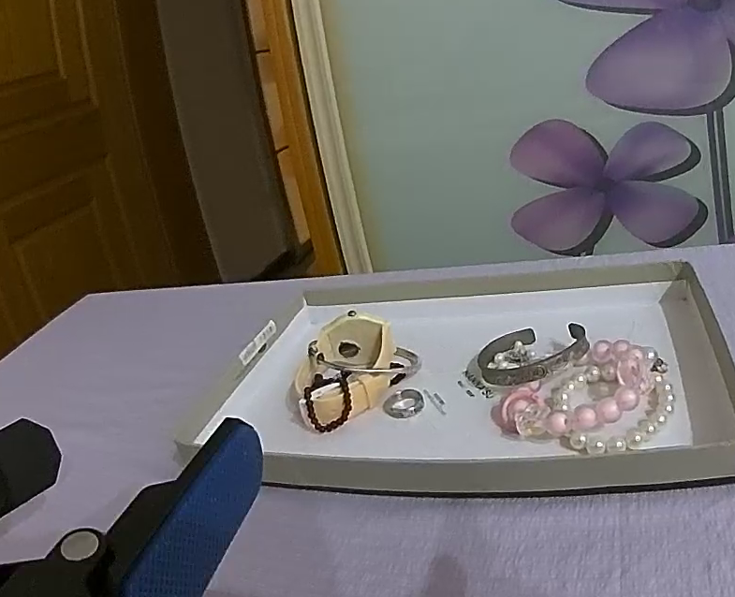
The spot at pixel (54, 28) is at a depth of 52.7 in.
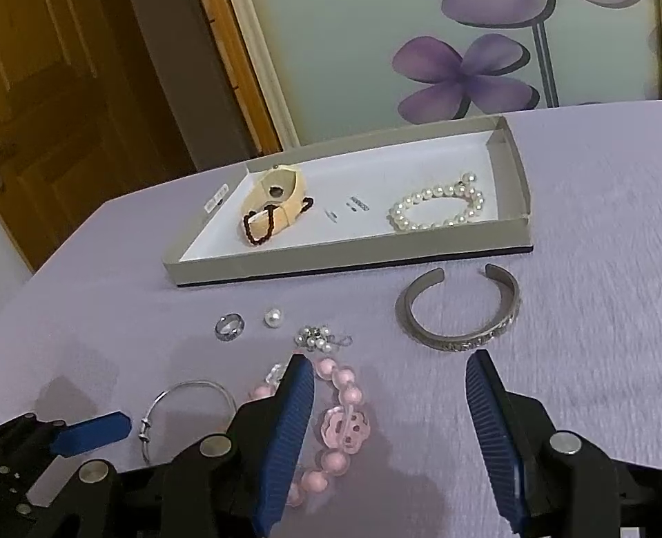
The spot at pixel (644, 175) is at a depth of 10.8 in.
